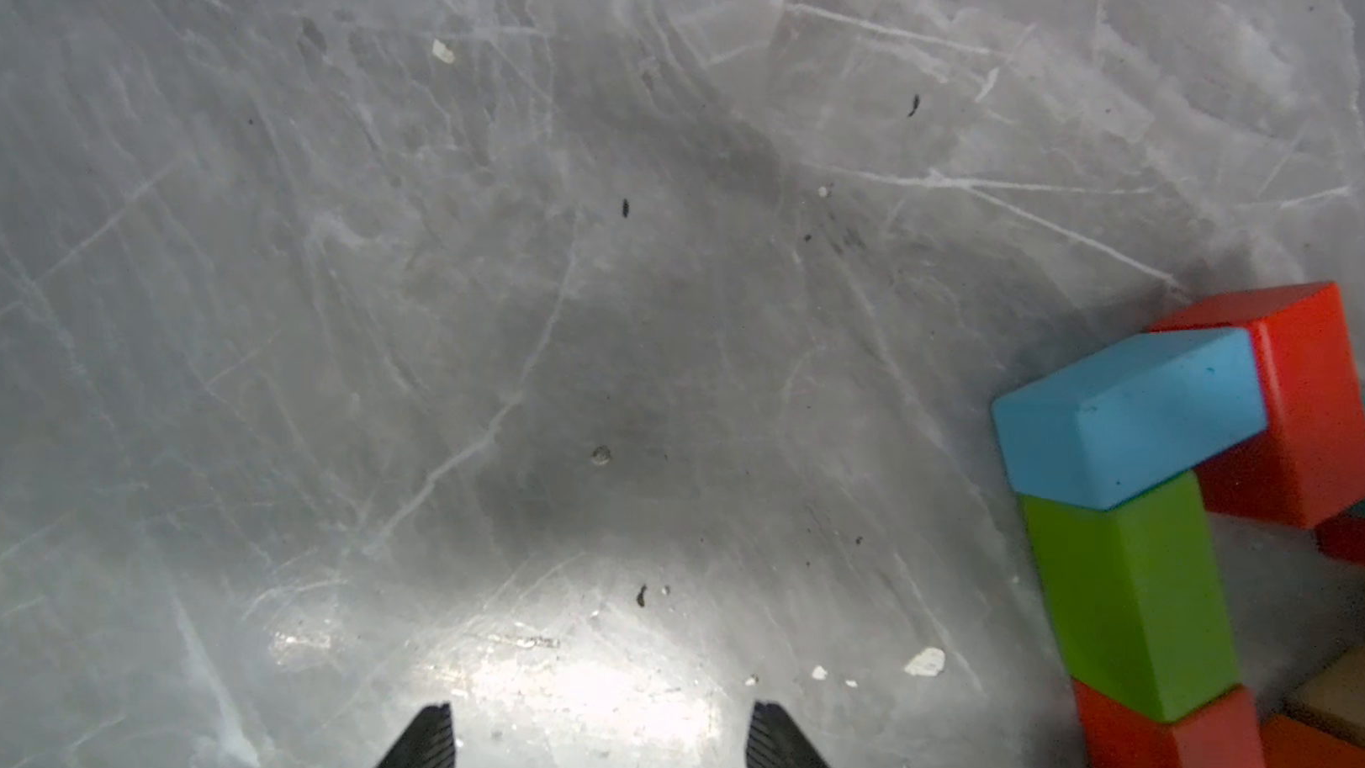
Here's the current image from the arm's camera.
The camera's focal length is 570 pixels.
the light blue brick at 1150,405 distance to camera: 0.149 metres
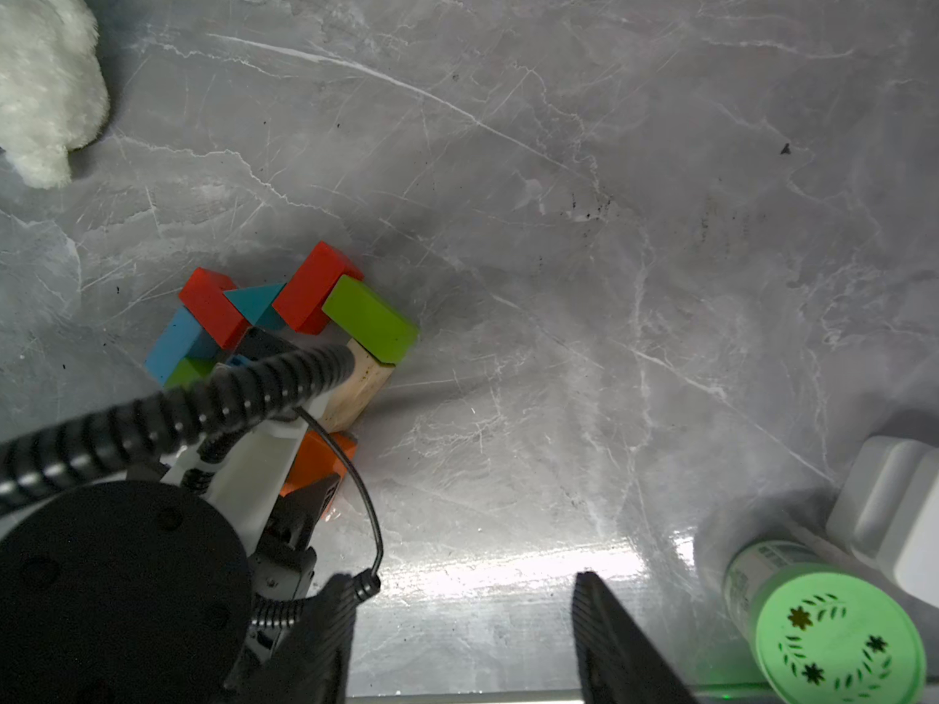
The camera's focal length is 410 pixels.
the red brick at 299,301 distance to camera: 0.302 metres
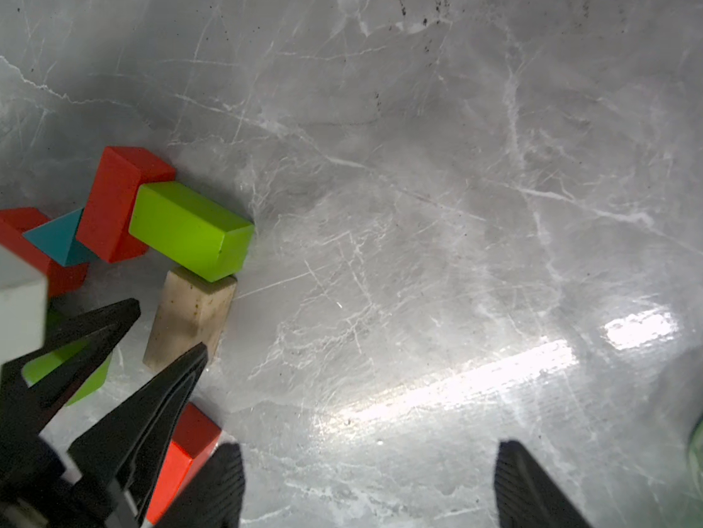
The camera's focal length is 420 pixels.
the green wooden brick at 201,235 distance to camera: 0.231 metres
